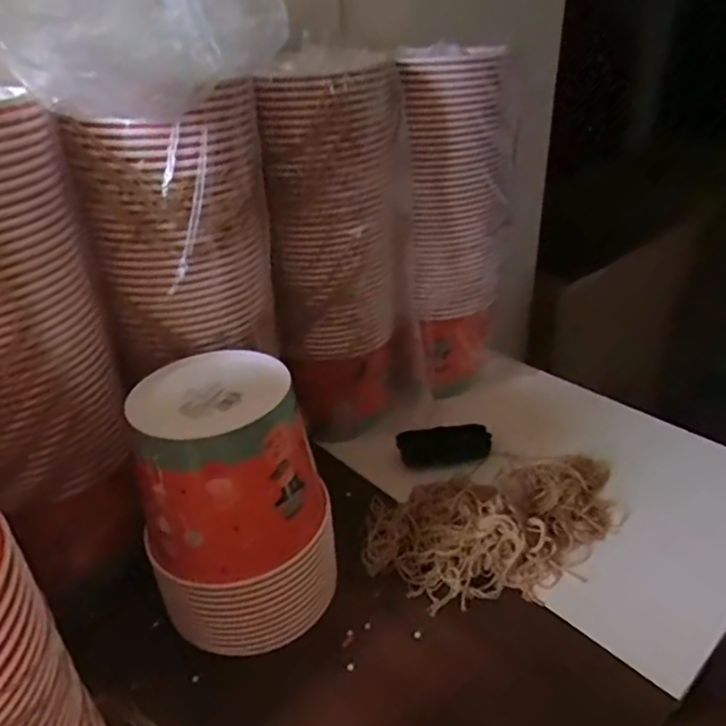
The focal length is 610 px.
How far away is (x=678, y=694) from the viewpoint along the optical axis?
19.21 inches

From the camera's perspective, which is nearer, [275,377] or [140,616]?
[275,377]

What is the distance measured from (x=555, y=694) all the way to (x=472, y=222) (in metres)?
0.494

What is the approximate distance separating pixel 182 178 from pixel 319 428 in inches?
14.27

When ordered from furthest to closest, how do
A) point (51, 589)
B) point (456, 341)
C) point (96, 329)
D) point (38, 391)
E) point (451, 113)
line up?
point (456, 341)
point (451, 113)
point (51, 589)
point (96, 329)
point (38, 391)

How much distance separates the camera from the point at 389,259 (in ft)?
2.257

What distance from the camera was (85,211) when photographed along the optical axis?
494mm

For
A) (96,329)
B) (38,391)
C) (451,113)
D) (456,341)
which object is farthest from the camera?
(456,341)

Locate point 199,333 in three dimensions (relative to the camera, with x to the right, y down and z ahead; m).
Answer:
(-0.150, -0.028, 0.558)

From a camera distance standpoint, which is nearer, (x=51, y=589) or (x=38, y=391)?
(x=38, y=391)

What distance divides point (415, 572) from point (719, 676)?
0.495m

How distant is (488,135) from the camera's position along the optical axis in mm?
667

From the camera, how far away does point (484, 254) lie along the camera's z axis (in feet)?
2.502

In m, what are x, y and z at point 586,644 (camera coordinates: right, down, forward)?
(0.194, 0.245, 0.528)

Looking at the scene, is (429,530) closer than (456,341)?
Yes

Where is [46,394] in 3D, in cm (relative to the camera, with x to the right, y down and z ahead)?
(-25.1, 2.5, 48.1)

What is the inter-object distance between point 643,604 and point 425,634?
0.214 m

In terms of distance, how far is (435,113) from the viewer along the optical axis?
0.653 m

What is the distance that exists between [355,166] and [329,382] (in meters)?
0.254

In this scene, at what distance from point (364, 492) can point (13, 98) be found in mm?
508

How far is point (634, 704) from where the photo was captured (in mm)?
484

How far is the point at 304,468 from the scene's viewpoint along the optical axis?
1.671ft

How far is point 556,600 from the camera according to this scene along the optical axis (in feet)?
1.858
